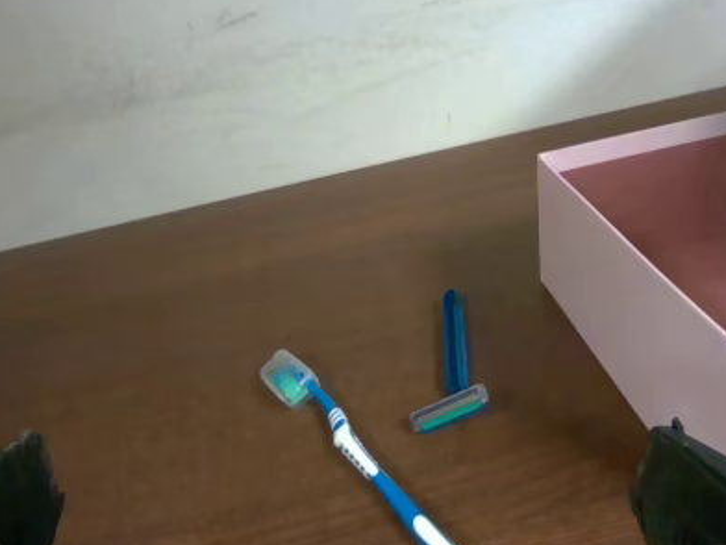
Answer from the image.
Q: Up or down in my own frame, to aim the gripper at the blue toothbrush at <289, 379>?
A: down
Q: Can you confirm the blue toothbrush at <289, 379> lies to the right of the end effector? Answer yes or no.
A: no
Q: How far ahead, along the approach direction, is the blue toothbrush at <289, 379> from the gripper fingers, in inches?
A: 8.4 in
